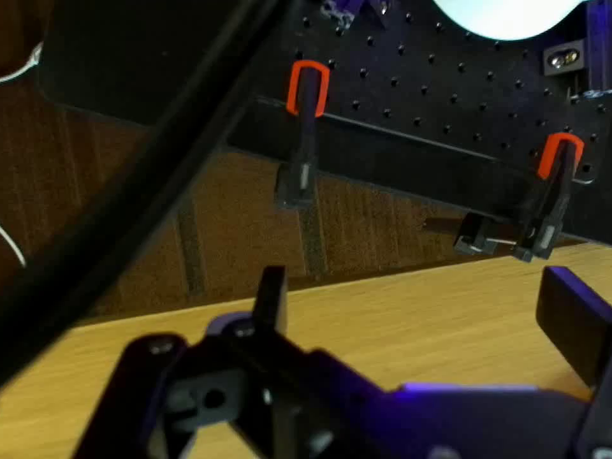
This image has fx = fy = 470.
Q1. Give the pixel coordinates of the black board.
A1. (453, 115)

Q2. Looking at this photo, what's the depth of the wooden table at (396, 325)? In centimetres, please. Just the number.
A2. 48.4

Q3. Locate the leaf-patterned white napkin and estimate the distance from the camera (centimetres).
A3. Not in view.

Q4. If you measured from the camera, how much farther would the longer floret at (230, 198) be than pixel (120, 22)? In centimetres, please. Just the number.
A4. Not in the image.

